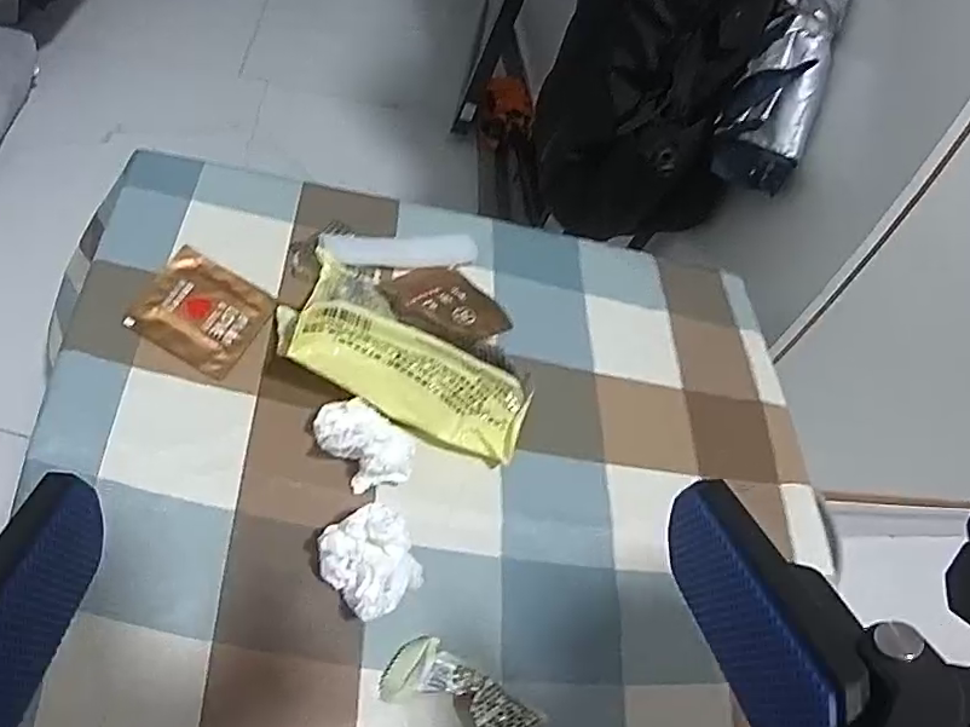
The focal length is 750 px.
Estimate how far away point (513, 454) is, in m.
0.370
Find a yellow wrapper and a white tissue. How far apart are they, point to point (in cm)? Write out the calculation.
Yellow wrapper: at (425, 382), depth ≈ 35.2 cm
White tissue: at (370, 569), depth ≈ 29.1 cm
Offset in the image plane ≈ 7.5 cm
Depth offset = 35.2 - 29.1 = 6.1 cm
Distance = sqrt(offset in the image plane^2 + depth offset^2) = sqrt(7.5^2 + 6.1^2) = 9.7 cm
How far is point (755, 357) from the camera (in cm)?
46.5
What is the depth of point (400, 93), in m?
1.364
